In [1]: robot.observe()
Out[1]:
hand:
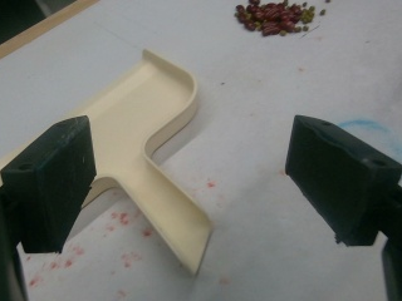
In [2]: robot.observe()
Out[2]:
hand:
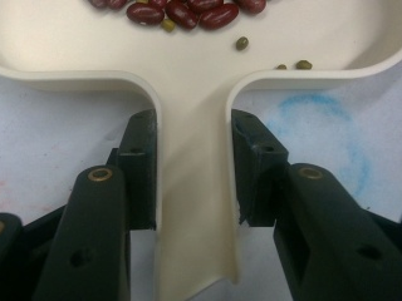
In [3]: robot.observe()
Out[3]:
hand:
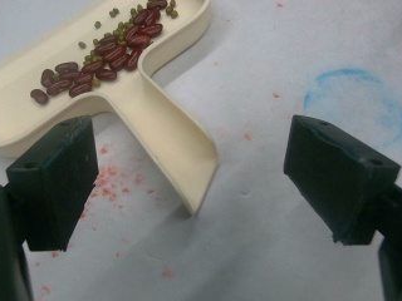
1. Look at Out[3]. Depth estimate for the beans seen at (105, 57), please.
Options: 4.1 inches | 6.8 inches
6.8 inches
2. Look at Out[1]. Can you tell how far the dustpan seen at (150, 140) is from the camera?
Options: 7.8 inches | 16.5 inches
7.8 inches
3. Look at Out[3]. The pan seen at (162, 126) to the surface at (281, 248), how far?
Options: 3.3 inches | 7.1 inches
3.3 inches
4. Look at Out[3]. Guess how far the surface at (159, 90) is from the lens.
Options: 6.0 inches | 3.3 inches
6.0 inches
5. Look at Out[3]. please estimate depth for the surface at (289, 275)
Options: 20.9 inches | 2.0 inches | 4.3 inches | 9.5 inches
4.3 inches
